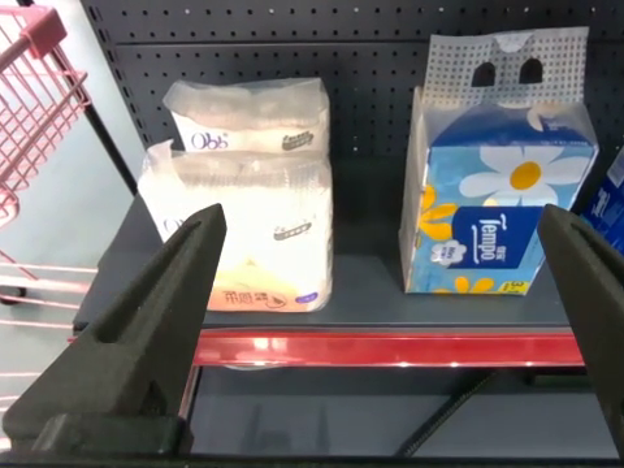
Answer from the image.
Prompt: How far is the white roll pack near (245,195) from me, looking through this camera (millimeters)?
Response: 372 mm, roughly.

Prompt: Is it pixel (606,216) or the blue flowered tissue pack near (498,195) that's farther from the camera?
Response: Pixel (606,216).

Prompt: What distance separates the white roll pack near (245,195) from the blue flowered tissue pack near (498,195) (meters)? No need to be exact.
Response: About 0.22 m.

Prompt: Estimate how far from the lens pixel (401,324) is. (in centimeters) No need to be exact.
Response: Pixel (401,324) sits about 45 cm away.

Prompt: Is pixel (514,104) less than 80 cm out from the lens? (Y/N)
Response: Y

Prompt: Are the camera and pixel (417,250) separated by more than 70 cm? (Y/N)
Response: N

